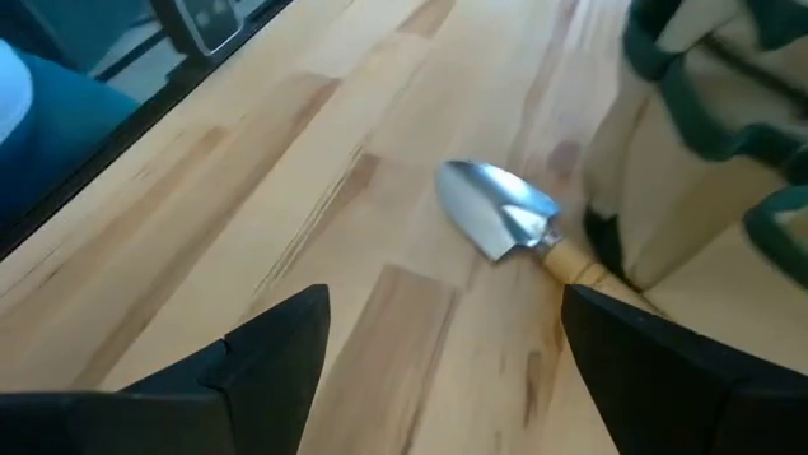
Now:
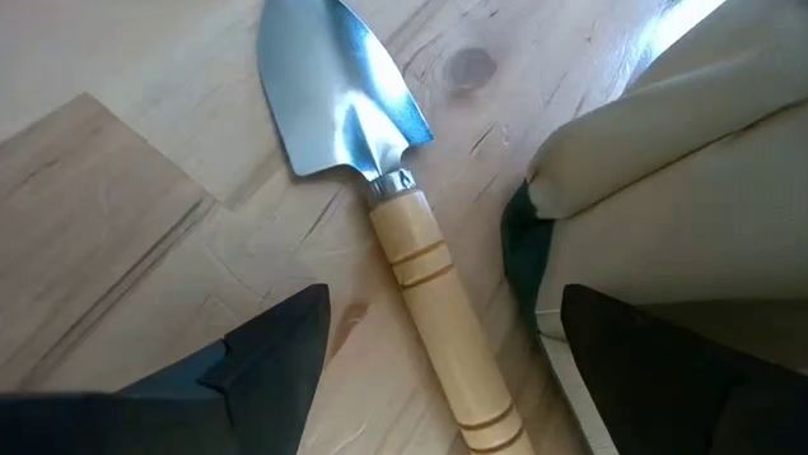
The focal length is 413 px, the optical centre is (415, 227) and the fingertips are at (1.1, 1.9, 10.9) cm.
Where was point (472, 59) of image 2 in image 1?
[563, 150]
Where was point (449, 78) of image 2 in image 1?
[553, 168]
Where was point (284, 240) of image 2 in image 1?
[502, 298]
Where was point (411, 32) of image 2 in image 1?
[518, 152]
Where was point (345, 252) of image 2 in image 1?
[538, 292]
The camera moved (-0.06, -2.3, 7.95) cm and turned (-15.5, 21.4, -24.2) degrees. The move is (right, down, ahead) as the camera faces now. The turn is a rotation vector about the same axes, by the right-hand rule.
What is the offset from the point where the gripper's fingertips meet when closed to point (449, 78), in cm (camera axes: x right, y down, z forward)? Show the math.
Same point in image 1: (553, 168)
Lens distortion: small, but the parallax is too slight for a reliable depth
Depth ≈ 15.2 cm
Right of the camera = (x - centre x) · depth / focal length = (449 - 415) · 15.2 / 413 = 1.3 cm
Down from the camera = (y - centre y) · depth / focal length = (78 - 227) · 15.2 / 413 = -5.5 cm
Offset = (right, down, depth) - fingertips = (1.3, -5.5, 15.2) - (1.1, 1.9, 10.9) = (0.2, -7.4, 4.3) cm
If I closed now, would that point be between the fingertips? no
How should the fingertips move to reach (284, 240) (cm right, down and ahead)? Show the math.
Same point in image 1: (502, 298)
Lens distortion: small
Corrected for the turn = (502, 298) rotated by (15.5, -21.4, 24.2) degrees = (337, 184)
Shift in y = 184 - 240 = -56 px
Pixels from centre = 184 - 227 = -43 px
Depth = (focal length · move down - pixels from centre · move ahead) / shift = (413 · (-2.3) - (-43) · 7.95) / (-56) = (-949.9 - (-341.85)) / (-56) = -608.05 / (-56) = 10.9 cm
Right of the camera = (x - centre x) · depth / focal length = (284 - 415) · 10.9 / 413 = -3.5 cm
Down from the camera = (y - centre y) · depth / focal length = (240 - 227) · 10.9 / 413 = 0.3 cm
Offset = (right, down, depth) - fingertips = (-3.5, 0.3, 10.9) - (1.1, 1.9, 10.9) = (-4.6, -1.6, 0.0) cm
If I closed now, would that point be between the fingertips? maybe
